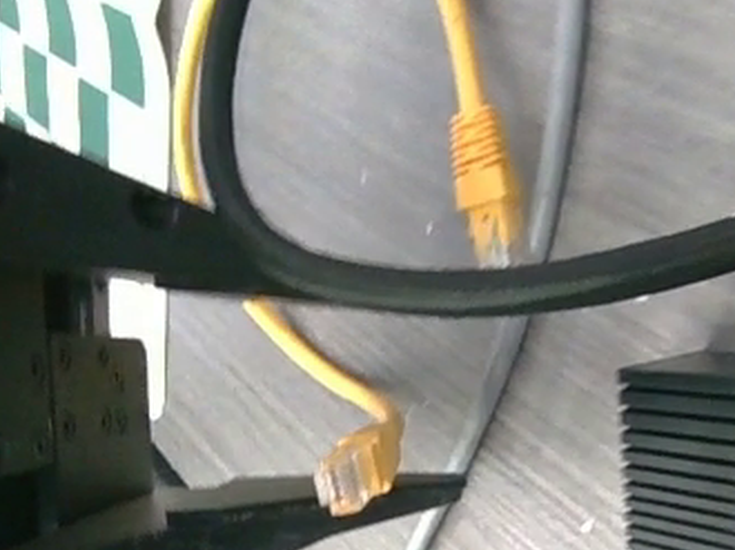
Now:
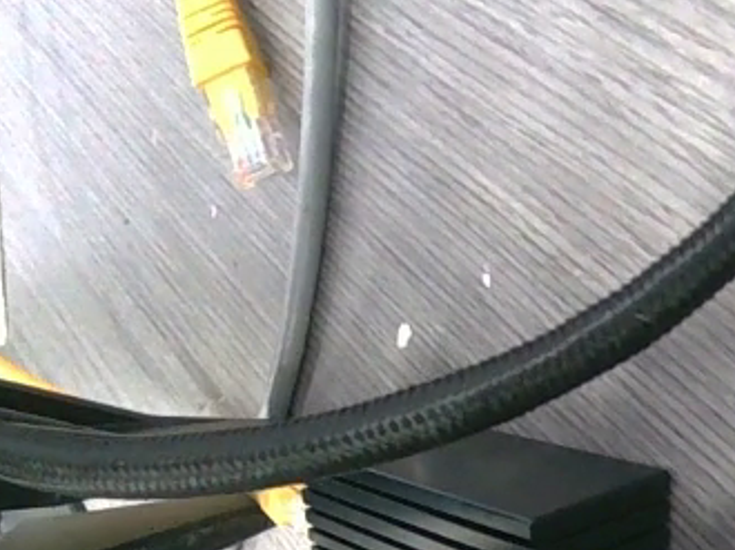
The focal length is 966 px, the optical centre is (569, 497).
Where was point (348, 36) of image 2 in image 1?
[589, 42]
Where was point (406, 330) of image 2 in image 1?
hidden
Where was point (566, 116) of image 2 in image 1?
out of view
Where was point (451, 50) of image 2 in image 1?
[700, 29]
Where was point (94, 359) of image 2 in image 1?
[272, 403]
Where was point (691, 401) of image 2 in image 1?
out of view
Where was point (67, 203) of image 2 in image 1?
hidden
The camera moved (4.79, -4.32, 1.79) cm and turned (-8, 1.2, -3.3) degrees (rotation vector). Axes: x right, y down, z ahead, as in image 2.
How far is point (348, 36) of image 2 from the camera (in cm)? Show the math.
In image 1: (589, 42)
Lens distortion: small
Without the rotation = (589, 42) rotated by (8, -1.2, 3.3) degrees = (602, -134)
Shift in x = 602 − 348 = 254 px
Pixels from centre = 602 − 569 = 33 px
Depth = (focal length × move right − pixels from centre × move ahead) ÷ shift = (966 × 4.79 − 33 × 1.79) ÷ 254 = (4627.14 − 59.07) ÷ 254 = 4568.07 ÷ 254 = 18.0 cm
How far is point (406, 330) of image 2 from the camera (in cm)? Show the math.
In image 1: hidden, so can't triangulate
Estimated depth ≈ 18.8 cm
